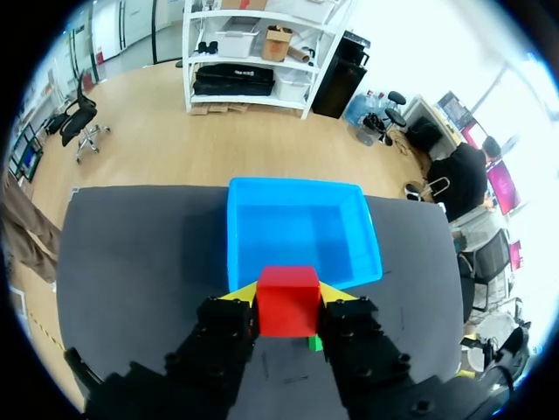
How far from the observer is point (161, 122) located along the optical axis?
1.201 m

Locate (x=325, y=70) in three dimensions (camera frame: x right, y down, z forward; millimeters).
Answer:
(303, -1162, 1133)

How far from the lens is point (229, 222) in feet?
0.736

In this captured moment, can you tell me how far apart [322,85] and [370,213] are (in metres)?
1.607

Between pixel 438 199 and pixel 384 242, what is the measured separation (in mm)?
1553

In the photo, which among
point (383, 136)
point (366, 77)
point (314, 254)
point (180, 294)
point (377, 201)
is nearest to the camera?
point (180, 294)

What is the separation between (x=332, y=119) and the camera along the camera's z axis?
1.751m

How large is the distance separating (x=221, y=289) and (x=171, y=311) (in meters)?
0.094

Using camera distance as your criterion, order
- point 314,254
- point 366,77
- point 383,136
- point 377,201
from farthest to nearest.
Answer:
point 383,136 → point 366,77 → point 377,201 → point 314,254

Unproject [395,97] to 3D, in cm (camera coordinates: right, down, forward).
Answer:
(120.0, -130.2, 149.0)

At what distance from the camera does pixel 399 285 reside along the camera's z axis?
33.2 centimetres

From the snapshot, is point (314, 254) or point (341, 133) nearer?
point (314, 254)

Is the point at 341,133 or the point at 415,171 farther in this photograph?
the point at 415,171

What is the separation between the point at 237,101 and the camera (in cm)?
133.0

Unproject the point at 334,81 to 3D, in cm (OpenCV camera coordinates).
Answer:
(43.5, -122.2, 134.0)

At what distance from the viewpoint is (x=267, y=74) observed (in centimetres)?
132.2

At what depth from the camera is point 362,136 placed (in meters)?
1.673

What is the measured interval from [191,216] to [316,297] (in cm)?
27.1

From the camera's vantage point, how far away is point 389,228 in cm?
38.6

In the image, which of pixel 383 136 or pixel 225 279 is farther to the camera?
pixel 383 136

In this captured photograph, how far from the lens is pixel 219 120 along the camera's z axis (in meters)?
1.353

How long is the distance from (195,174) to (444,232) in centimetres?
136.2

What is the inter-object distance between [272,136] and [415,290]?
1.421m
